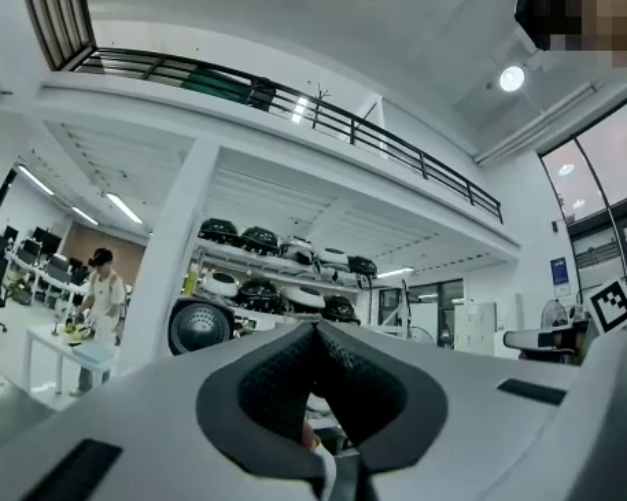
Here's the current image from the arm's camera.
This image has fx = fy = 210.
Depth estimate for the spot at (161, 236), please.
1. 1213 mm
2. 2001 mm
1. 1213 mm
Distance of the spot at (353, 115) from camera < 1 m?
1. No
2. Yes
1. No
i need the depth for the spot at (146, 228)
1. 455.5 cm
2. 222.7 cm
1. 455.5 cm
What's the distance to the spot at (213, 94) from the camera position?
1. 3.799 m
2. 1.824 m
2. 1.824 m
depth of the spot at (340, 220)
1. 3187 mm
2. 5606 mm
1. 3187 mm
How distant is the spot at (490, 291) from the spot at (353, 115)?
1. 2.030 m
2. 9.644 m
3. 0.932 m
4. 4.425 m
4. 4.425 m
